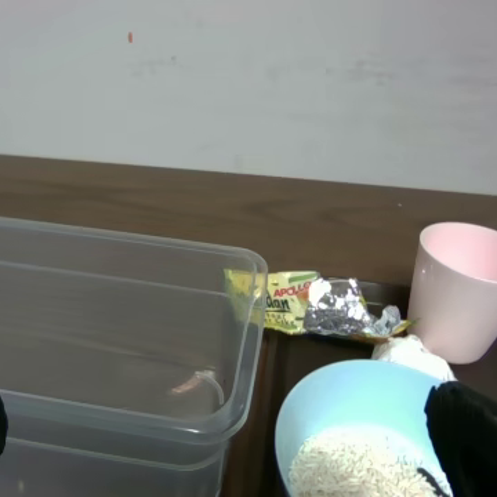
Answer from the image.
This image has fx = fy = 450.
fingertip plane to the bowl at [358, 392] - 12.8 cm
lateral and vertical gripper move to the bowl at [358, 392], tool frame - 8.2 cm to the right, 11.8 cm down
